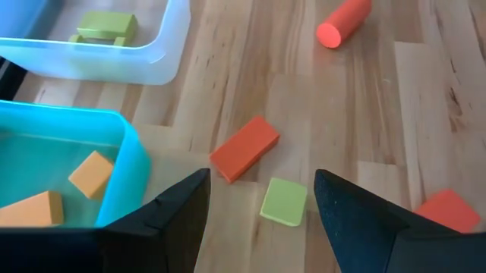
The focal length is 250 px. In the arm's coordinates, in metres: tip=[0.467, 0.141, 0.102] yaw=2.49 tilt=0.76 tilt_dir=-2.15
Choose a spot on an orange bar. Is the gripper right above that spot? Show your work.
Orange bar: at (254, 140)
Where the gripper would land: (266, 208)
Offset right in the picture ≈ -0.009 m
Offset up in the picture ≈ 0.060 m
Picture right, in the arm's axes = (cos(yaw), sin(yaw)) = (cos(2.49), sin(2.49)) = (-0.795, 0.606)
Picture up, in the arm's axes = (-sin(yaw), cos(yaw)) = (-0.606, -0.795)
Move = offset right × picture right + offset up × picture up = -0.009 × (-0.795, 0.606) + 0.060 × (-0.606, -0.795) = (-0.029, -0.053) m
Target = tip + move = (0.467, 0.141) + (-0.029, -0.053) = (0.438, 0.088) m
Length of the move = √((-0.029)² + (-0.053)²) = 0.060 m
Lined up (within 0.02 m)? 0.060 ≥ 0.02, so no
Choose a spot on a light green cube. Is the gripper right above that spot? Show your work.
Light green cube: at (285, 196)
Where the gripper would land: (266, 208)
Offset right in the picture ≈ 0.015 m
Offset up in the picture ≈ 0.008 m
Picture right, in the arm's axes = (cos(yaw), sin(yaw)) = (cos(2.49), sin(2.49)) = (-0.795, 0.606)
Picture up, in the arm's axes = (-sin(yaw), cos(yaw)) = (-0.606, -0.795)
Move = offset right × picture right + offset up × picture up = 0.015 × (-0.795, 0.606) + 0.008 × (-0.606, -0.795) = (-0.017, 0.003) m
Target = tip + move = (0.467, 0.141) + (-0.017, 0.003) = (0.450, 0.144) m
Length of the move = √((-0.017)² + 0.003²) = 0.017 m
Lined up (within 0.02 m)? 0.017 < 0.02, so yes
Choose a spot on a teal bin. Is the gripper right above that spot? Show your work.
Teal bin: at (51, 135)
Where the gripper would land: (266, 208)
Offset right in the picture ≈ -0.211 m
Offset up in the picture ≈ 0.074 m
Picture right, in the arm's axes = (cos(yaw), sin(yaw)) = (cos(2.49), sin(2.49)) = (-0.795, 0.606)
Picture up, in the arm's axes = (-sin(yaw), cos(yaw)) = (-0.606, -0.795)
Move = offset right × picture right + offset up × picture up = -0.211 × (-0.795, 0.606) + 0.074 × (-0.606, -0.795) = (0.123, -0.187) m
Target = tip + move = (0.467, 0.141) + (0.123, -0.187) = (0.590, -0.046) m
Length of the move = √(0.123² + (-0.187)²) = 0.224 m
Lined up (within 0.02 m)? 0.224 ≥ 0.02, so no
